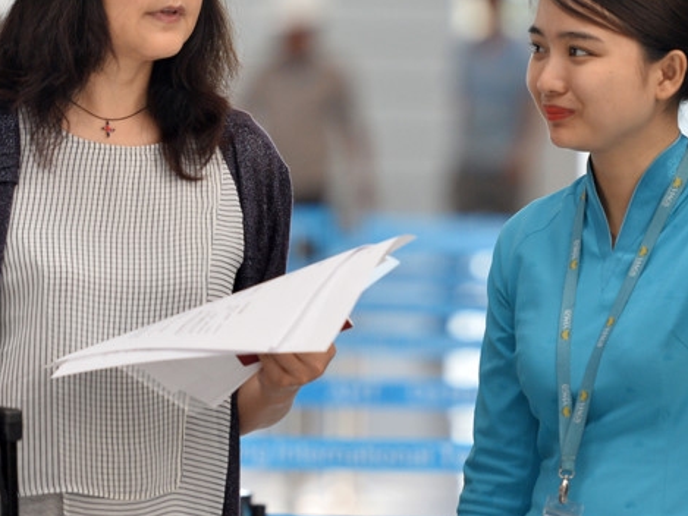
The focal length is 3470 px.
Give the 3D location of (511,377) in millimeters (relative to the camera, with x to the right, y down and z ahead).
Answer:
(208, 148, 4333)

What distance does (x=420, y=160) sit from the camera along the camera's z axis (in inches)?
1200

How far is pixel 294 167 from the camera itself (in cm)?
2035

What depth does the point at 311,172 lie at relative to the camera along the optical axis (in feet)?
67.5

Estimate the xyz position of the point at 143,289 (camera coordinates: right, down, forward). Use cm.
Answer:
(-24, 4, 409)

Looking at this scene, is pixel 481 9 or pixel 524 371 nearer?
pixel 524 371

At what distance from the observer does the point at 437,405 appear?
37.8 ft

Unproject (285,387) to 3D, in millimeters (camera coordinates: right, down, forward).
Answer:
(-69, 152, 4066)

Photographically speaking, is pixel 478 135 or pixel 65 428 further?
pixel 478 135

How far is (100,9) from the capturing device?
4.19 metres

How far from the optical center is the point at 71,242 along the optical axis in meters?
4.08

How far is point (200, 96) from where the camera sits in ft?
14.2

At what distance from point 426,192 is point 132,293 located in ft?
87.3

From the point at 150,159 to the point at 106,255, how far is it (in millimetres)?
195

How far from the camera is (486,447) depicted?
434 centimetres

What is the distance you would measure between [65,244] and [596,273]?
0.64m

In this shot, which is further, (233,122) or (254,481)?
(254,481)

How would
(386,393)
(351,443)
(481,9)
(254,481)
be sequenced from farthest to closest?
1. (481,9)
2. (254,481)
3. (386,393)
4. (351,443)

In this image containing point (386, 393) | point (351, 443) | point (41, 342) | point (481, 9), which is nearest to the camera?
point (41, 342)

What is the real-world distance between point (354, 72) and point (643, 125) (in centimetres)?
2565

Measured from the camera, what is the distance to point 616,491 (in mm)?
4001

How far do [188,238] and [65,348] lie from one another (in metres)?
0.23

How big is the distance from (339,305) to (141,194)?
0.73 metres
